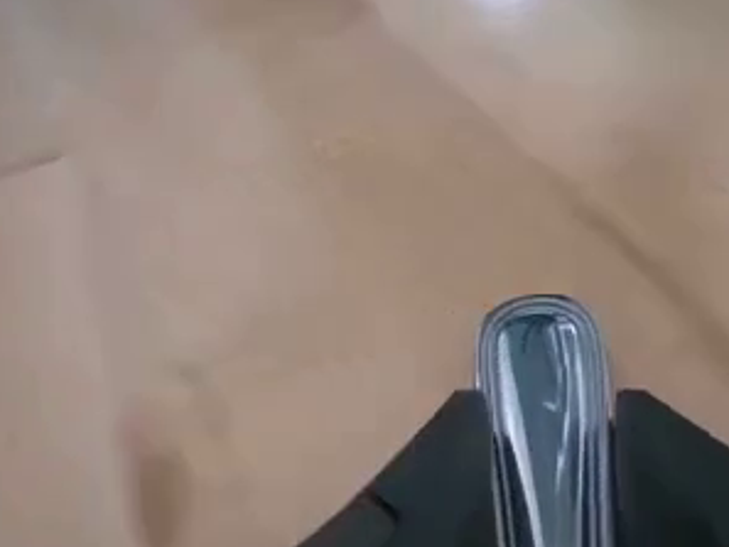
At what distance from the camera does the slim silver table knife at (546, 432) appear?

approximately 93 millimeters

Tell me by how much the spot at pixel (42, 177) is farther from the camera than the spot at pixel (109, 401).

approximately 45 millimeters

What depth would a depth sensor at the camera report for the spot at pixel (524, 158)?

approximately 133 millimeters

